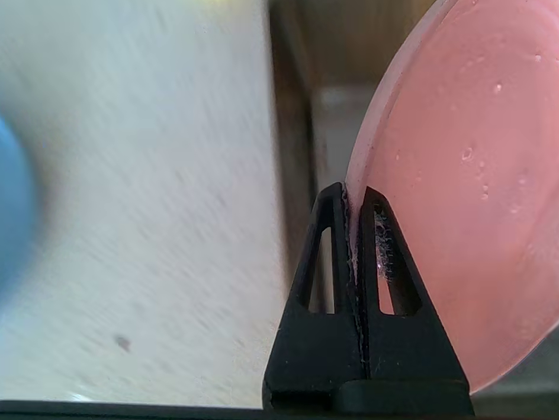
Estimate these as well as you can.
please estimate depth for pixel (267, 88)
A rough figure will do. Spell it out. twenty-six centimetres
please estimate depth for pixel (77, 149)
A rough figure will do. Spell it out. twenty-eight centimetres
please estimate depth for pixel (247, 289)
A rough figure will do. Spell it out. twenty-six centimetres
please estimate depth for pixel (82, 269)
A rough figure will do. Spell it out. twenty-eight centimetres
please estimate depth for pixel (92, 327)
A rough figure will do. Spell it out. twenty-seven centimetres
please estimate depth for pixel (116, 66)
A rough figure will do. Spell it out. twenty-eight centimetres
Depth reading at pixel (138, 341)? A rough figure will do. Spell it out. twenty-seven centimetres
